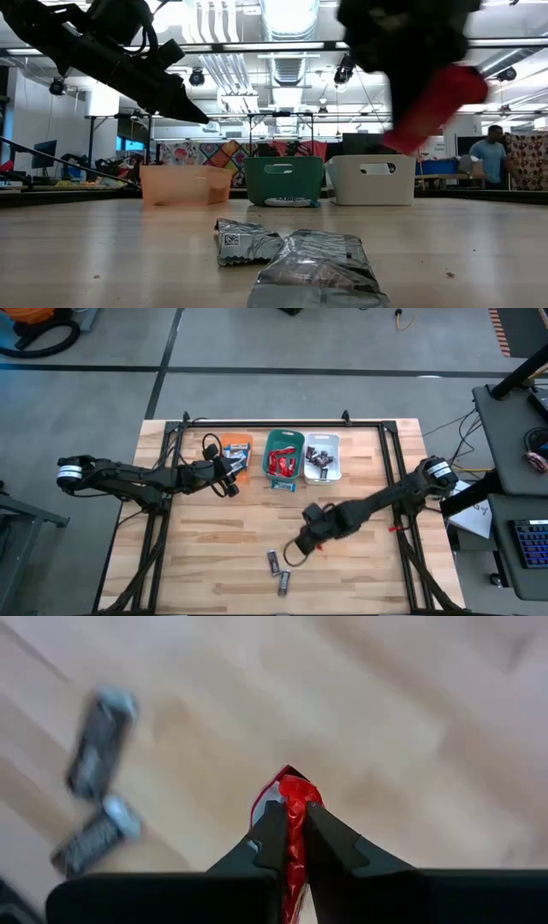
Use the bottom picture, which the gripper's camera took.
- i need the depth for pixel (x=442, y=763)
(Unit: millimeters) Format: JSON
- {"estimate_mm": 158}
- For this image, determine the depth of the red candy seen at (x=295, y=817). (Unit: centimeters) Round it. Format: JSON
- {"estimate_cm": 10}
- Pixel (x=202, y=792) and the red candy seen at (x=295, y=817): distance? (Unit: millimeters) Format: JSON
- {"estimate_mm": 111}
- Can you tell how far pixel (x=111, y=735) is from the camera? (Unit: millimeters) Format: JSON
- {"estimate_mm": 193}
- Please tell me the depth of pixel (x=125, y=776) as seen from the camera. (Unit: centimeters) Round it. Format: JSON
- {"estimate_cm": 20}
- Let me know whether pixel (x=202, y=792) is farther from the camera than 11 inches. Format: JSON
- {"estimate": false}
